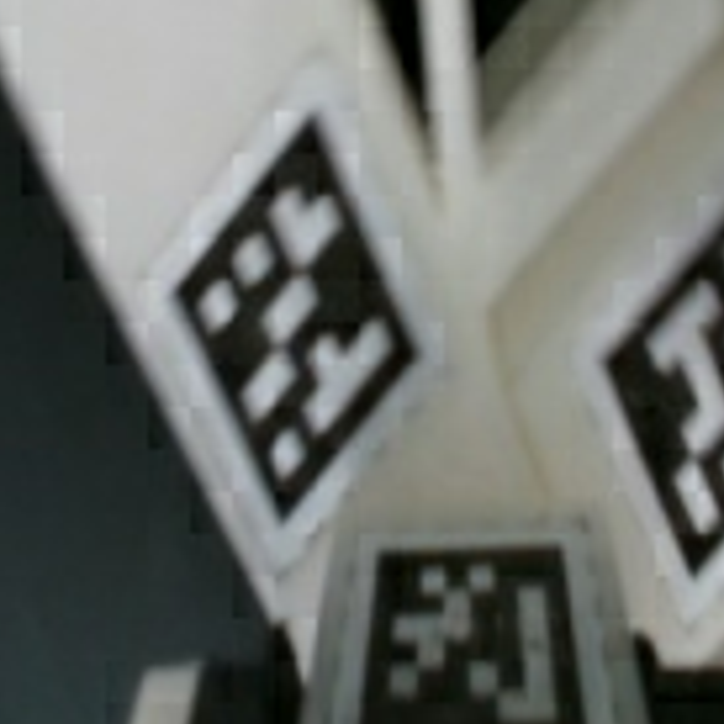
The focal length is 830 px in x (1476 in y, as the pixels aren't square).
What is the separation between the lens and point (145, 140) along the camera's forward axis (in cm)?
9.1

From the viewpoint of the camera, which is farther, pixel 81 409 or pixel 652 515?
pixel 81 409

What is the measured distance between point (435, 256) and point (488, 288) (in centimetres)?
1.2

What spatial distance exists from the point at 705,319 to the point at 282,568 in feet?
0.171

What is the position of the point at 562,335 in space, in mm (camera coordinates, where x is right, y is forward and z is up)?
(23, 95, 2)

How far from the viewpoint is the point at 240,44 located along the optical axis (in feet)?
0.292

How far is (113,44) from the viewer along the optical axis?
3.51 inches

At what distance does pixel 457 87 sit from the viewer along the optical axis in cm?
9.8

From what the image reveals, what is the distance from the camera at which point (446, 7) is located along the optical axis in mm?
96

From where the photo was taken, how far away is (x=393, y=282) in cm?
9.4

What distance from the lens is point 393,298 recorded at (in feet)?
0.309

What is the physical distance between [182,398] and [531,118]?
1.77 inches

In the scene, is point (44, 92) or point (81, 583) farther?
point (81, 583)

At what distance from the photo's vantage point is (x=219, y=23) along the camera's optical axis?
89mm

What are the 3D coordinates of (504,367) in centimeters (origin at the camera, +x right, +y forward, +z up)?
(1.7, 9.7, 0.0)

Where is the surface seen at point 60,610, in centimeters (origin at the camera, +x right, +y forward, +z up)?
(-7.5, 21.7, -3.5)

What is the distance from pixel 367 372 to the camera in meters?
0.096

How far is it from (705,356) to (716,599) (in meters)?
0.018
